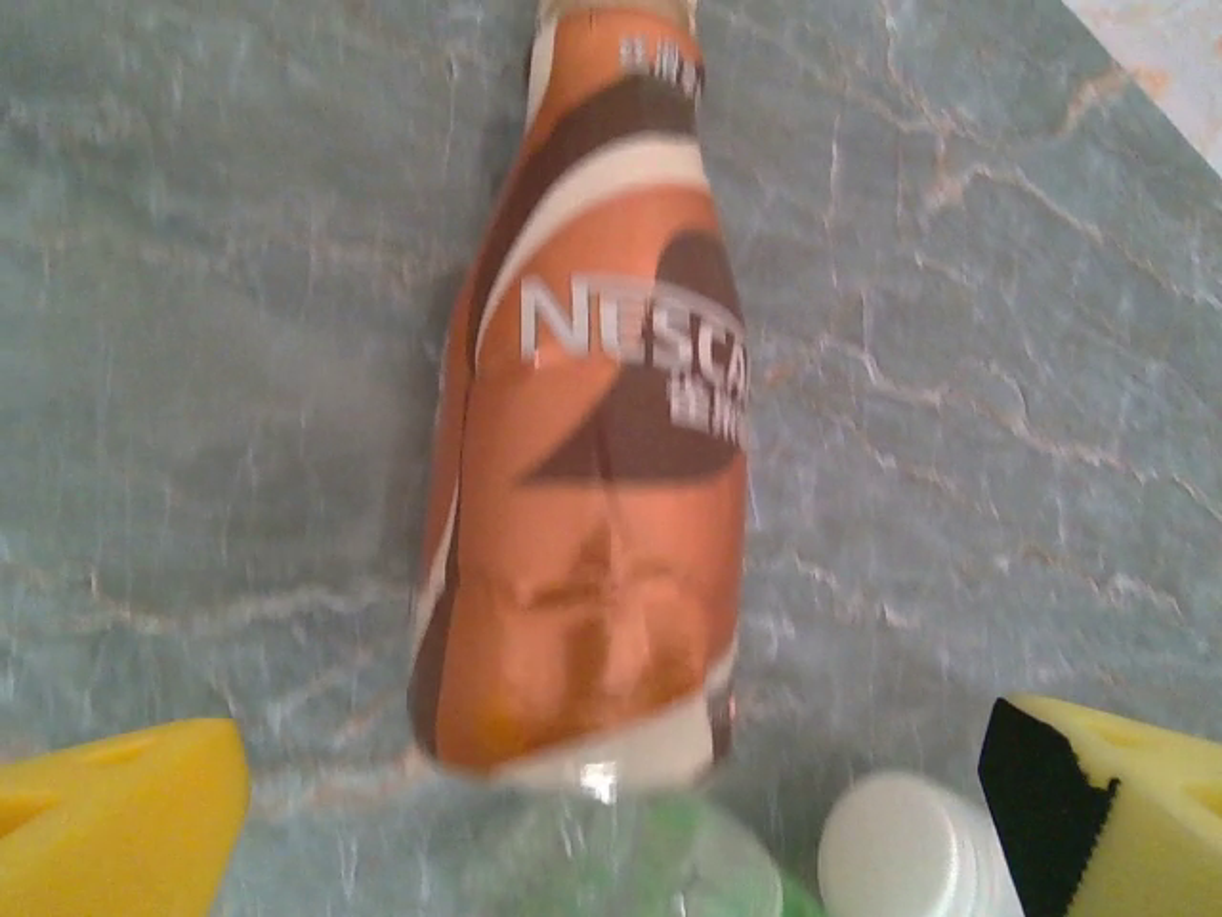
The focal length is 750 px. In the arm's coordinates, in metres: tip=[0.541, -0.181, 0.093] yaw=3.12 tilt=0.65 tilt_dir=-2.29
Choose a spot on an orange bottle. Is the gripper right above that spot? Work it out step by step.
Orange bottle: pixel (579, 600)
Going straight down, the gripper lands at: (578, 715)
Error right in the image ≈ 0.002 m
Error up in the image ≈ 0.015 m
Image right, in the arm's axes = (cos(yaw), sin(yaw)) = (cos(3.12), sin(3.12)) = (-1.000, 0.022)
Image up, in the arm's axes = (-sin(yaw), cos(yaw)) = (-0.022, -1.000)
Move = error right × image right + error up × image up = 0.002 × (-1.000, 0.022) + 0.015 × (-0.022, -1.000) = (-0.002, -0.015) m
Target = tip + move = (0.541, -0.181) + (-0.002, -0.015) = (0.539, -0.196) m
Distance to move = √((-0.002)² + (-0.015)²) = 0.015 m
Lined up (within 0.02 m)? 0.015 < 0.02, so yes
